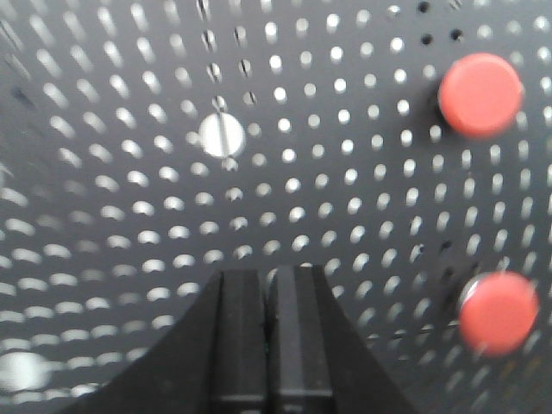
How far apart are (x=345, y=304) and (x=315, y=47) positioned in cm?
13.8

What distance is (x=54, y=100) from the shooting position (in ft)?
0.69

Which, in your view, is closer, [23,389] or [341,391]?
[341,391]

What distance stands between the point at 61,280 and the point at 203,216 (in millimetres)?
82

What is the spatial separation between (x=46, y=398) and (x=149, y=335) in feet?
0.22

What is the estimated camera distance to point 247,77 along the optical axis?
21.3 centimetres

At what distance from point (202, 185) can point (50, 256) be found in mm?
87

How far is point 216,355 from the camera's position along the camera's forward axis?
0.08 meters

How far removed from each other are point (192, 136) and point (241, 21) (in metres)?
0.06

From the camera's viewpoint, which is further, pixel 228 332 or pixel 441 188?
pixel 441 188

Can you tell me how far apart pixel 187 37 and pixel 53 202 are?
108mm

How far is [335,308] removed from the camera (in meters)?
0.09

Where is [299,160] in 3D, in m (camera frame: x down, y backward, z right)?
(-0.014, -0.221, 0.017)

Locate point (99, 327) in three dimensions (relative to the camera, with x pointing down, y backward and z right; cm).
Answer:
(7.5, -23.0, -9.0)

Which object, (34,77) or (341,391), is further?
(34,77)

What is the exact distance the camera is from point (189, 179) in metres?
0.22

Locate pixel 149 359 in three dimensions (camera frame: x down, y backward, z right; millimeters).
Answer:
(29, -72, -20)

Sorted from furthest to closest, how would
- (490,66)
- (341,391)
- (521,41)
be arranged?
(521,41) > (490,66) > (341,391)

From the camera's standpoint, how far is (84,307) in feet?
0.75

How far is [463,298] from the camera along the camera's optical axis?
0.23m

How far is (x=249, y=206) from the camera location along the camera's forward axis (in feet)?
0.73

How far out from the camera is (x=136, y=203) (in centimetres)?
22.1

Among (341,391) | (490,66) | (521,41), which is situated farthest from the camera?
(521,41)
